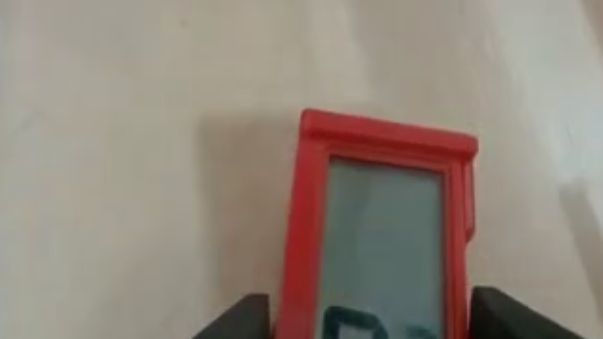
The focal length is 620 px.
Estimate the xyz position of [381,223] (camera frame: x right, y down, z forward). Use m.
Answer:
(0.014, 0.010, 0.110)

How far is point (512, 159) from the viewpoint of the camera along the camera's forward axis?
16.4 cm

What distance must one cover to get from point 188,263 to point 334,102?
0.06 meters

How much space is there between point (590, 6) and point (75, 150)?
0.16 m

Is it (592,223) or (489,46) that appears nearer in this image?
(592,223)

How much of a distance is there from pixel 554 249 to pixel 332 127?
7.3cm

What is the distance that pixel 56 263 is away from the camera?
12.8cm

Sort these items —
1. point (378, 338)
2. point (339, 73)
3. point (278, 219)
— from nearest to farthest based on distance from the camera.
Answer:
point (378, 338)
point (278, 219)
point (339, 73)

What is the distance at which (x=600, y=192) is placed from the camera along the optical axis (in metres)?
0.17

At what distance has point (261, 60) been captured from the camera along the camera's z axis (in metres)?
0.16

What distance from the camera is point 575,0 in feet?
0.65

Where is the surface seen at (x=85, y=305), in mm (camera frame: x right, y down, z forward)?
(-44, 28, 125)

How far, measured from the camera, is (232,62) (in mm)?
161

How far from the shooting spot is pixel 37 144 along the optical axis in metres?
0.14

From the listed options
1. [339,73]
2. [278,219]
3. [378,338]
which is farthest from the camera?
[339,73]

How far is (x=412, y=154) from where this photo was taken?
119 millimetres

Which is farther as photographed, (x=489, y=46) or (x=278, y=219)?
(x=489, y=46)

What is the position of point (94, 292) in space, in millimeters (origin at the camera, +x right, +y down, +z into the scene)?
(-42, 25, 127)

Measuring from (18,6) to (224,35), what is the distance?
0.05m

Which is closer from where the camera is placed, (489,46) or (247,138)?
(247,138)

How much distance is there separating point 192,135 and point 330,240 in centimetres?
5.5

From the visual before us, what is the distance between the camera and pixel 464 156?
12.0 centimetres

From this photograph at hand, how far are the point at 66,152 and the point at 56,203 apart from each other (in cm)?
1.3
